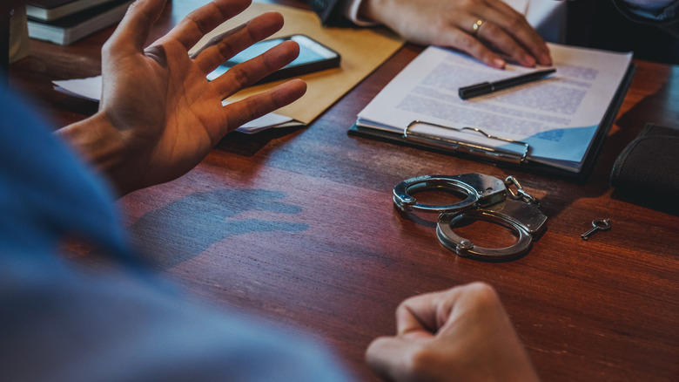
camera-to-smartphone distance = 1.01 m
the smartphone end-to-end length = 0.14 m
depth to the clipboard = 0.87 m
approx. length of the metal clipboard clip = 0.12 m
